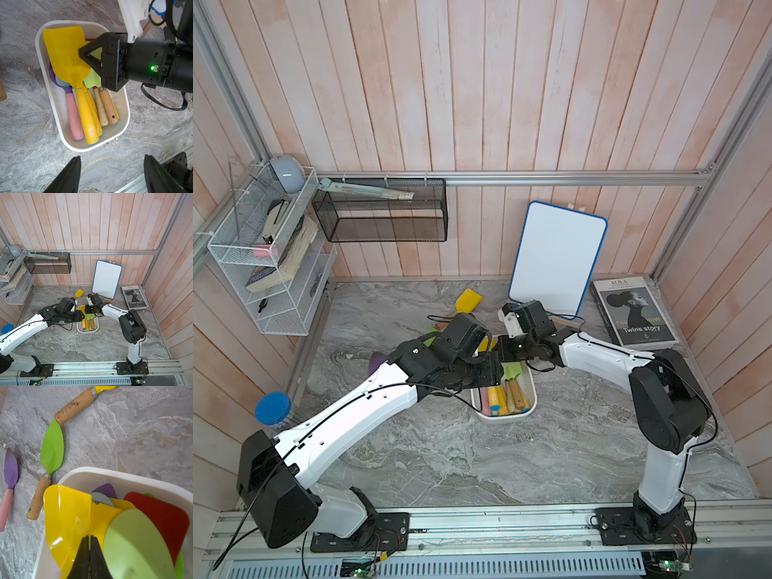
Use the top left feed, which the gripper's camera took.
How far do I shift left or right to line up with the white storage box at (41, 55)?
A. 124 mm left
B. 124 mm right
A
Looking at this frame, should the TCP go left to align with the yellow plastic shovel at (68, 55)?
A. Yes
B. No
A
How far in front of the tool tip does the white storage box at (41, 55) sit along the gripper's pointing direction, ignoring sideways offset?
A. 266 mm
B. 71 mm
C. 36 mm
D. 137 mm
D
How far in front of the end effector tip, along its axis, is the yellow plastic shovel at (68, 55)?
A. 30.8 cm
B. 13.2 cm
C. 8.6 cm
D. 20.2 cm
B
